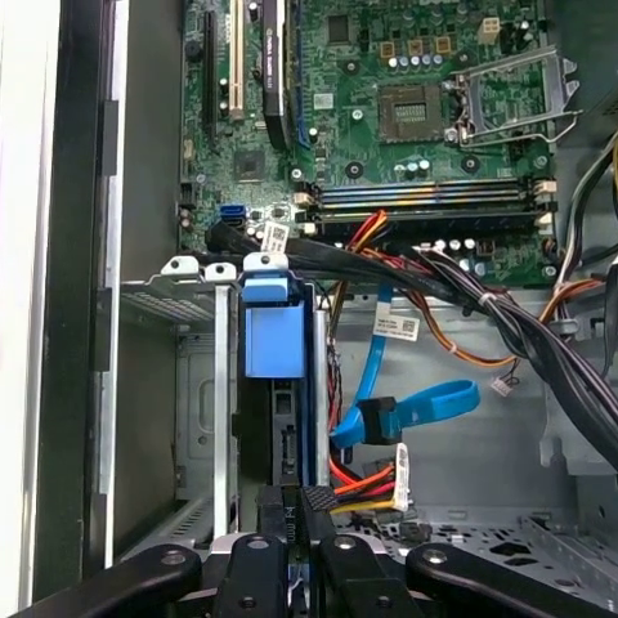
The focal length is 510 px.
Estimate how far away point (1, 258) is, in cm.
39.1
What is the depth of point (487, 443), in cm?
32.5
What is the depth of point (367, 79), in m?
0.348
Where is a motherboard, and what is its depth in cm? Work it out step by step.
Position in the image: (332, 112)
Edges: (183, 132), (551, 144)
Apparent span = √((551 - 183)² + (144 - 132)²) = 368 px
True span ≈ 24.4 cm
Distance = focal length · true span / apparent span = 510 · 24.4 / 368 = 33.8 cm
